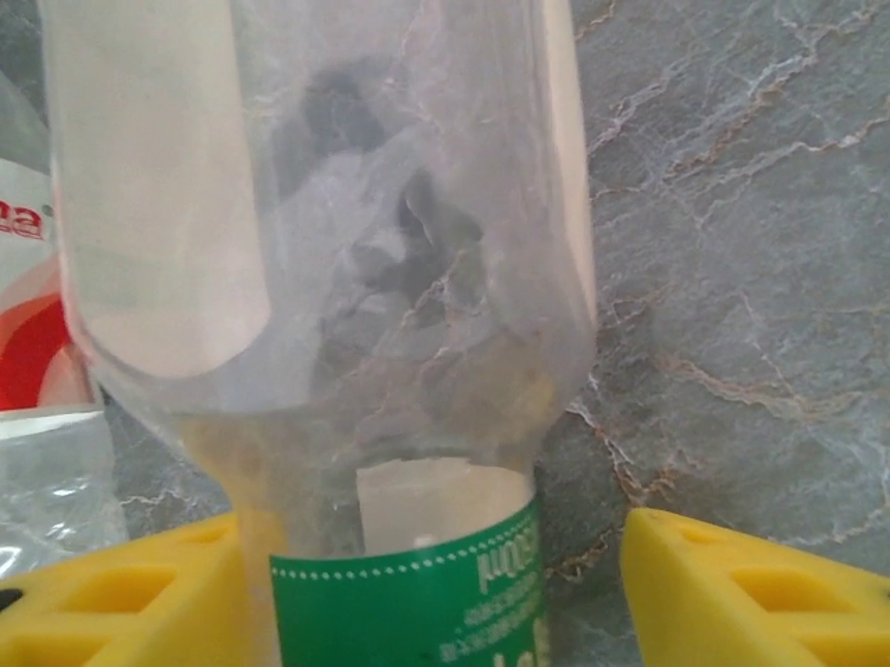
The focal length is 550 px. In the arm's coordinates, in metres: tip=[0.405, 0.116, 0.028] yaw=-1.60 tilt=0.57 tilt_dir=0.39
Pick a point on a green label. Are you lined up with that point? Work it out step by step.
Green label: at (403, 600)
Spot straight below the gripper: (452, 533)
Error right in the picture ≈ 0.004 m
Error up in the picture ≈ 0.003 m
Picture right, in the arm's axes = (cos(yaw), sin(yaw)) = (cos(-1.60), sin(-1.60)) = (-0.029, -1.000)
Picture up, in the arm's axes = (-sin(yaw), cos(yaw)) = (1.000, -0.029)
Move = error right × picture right + error up × picture up = 0.004 × (-0.029, -1.000) + 0.003 × (1.000, -0.029) = (0.003, -0.004) m
Goal = tip + move = (0.405, 0.116) + (0.003, -0.004) = (0.408, 0.112) m
Distance to move = √(0.003² + (-0.004)²) = 0.005 m
Lined up (within 0.02 m)? 0.005 < 0.02, so yes
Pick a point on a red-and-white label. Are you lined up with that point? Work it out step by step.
Red-and-white label: at (35, 306)
Spot straight below the gripper: (452, 533)
Error right in the picture ≈ -0.073 m
Error up in the picture ≈ 0.040 m
Picture right, in the arm's axes = (cos(yaw), sin(yaw)) = (cos(-1.60), sin(-1.60)) = (-0.029, -1.000)
Picture up, in the arm's axes = (-sin(yaw), cos(yaw)) = (1.000, -0.029)
Move = error right × picture right + error up × picture up = -0.073 × (-0.029, -1.000) + 0.040 × (1.000, -0.029) = (0.042, 0.072) m
Goal = tip + move = (0.405, 0.116) + (0.042, 0.072) = (0.447, 0.188) m
Distance to move = √(0.042² + 0.072²) = 0.083 m
Lined up (within 0.02 m)? 0.083 ≥ 0.02, so no
